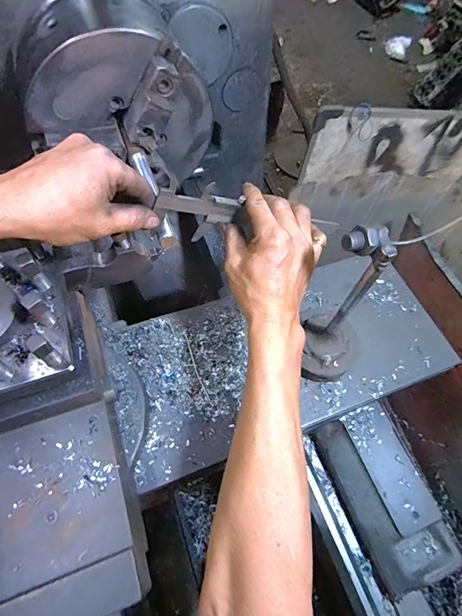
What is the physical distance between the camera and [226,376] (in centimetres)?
41.7

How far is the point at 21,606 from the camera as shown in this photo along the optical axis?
10.18 inches

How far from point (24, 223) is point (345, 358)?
1.123 feet

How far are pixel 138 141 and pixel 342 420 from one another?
421 millimetres

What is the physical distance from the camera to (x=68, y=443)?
0.32 metres

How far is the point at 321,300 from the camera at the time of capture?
47.5 cm

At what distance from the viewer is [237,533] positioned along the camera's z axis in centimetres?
25.0

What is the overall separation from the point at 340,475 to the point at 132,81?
0.53m

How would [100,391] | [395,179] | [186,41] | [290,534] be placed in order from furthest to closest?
[395,179], [186,41], [100,391], [290,534]

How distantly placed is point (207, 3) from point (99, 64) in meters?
0.22

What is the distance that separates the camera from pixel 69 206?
248mm

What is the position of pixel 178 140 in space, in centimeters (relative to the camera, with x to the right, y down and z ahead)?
(-7.1, -22.7, 47.8)

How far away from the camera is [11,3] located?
0.42 meters

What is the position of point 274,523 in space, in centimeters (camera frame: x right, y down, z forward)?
(3.0, 14.9, 24.5)

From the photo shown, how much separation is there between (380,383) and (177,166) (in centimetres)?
40.3

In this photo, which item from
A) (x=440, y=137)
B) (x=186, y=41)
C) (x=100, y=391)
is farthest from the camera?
(x=440, y=137)

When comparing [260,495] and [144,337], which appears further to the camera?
[144,337]

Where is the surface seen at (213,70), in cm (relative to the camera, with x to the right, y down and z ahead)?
(-2.7, -37.1, 55.3)

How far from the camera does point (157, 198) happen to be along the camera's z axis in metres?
0.31

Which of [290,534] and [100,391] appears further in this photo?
[100,391]

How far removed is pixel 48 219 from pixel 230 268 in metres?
0.16

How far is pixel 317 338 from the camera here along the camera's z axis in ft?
1.34

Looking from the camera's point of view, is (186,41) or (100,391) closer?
(100,391)
